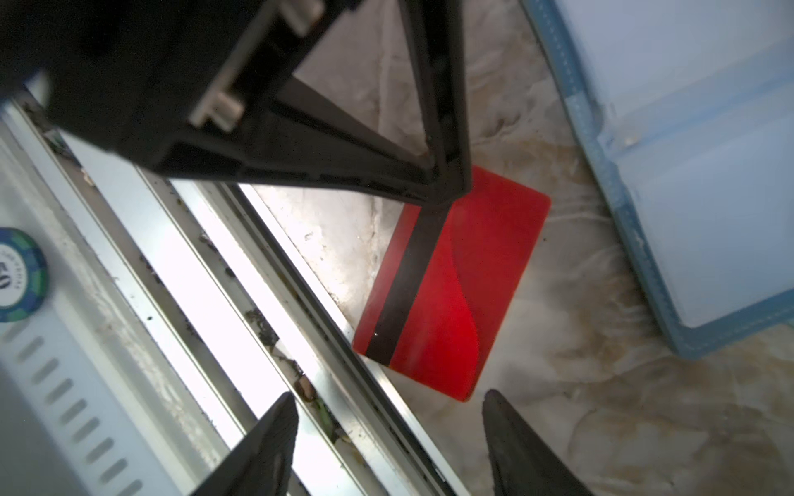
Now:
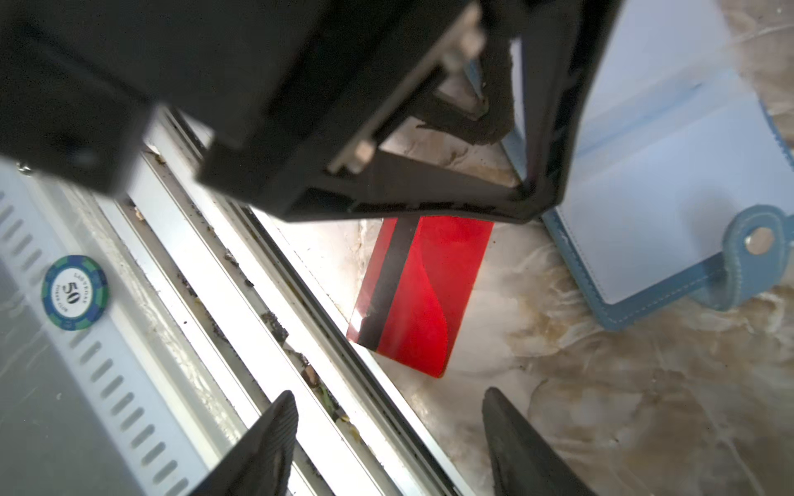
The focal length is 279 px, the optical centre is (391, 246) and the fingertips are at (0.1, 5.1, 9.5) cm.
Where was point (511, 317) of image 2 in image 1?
[559, 334]
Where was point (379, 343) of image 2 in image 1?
[393, 356]
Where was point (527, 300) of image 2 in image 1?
[580, 314]
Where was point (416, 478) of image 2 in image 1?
out of view
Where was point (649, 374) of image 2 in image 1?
[720, 410]
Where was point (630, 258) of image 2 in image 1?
[720, 270]
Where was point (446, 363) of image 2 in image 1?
[474, 385]
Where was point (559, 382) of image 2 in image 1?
[610, 413]
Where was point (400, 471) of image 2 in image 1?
out of view
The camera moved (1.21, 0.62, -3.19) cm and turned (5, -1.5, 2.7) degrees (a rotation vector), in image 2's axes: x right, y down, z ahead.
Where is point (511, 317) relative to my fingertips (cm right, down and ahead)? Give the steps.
Match in image 1: (559, 334)
Lens distortion: small
With the camera's turn undone = (559, 334) rotated by (-5, 1.5, -2.7) degrees = (579, 355)
Disparity in x = 579 − 511 = 68 px
Pixels from centre = 579 − 391 = 188 px
Depth = (focal length × move right − pixels from centre × move ahead) ÷ disparity = (279 × 1.21 − 188 × (-3.19)) ÷ 68 = (337.59 − (-599.72)) ÷ 68 = 937.31 ÷ 68 = 13.8 cm
Right of the camera ≈ 6.0 cm
Down from the camera ≈ 3.3 cm
Offset = (right, down, depth) − fingertips = (6.0, 3.3, 13.8) − (0.1, 5.1, 9.5) = (5.9, -1.8, 4.3) cm
Between the fingers? no
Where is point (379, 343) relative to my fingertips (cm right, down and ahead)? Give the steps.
Match in image 1: (393, 356)
Lens distortion: small
With the camera's turn undone = (393, 356) rotated by (-5, 1.5, -2.7) degrees = (407, 385)
Disparity in y = 385 − 343 = 42 px
Pixels from centre = 385 − 246 = 139 px
Depth = (focal length × move down − pixels from centre × move ahead) ÷ disparity = (279 × 0.62 − 139 × (-3.19)) ÷ 42 = (172.98 − (-443.41)) ÷ 42 = 616.39 ÷ 42 = 14.7 cm
Right of the camera ≈ -0.6 cm
Down from the camera ≈ 4.8 cm
Offset = (right, down, depth) − fingertips = (-0.6, 4.8, 14.7) − (0.1, 5.1, 9.5) = (-0.7, -0.3, 5.2) cm
Between the fingers? no
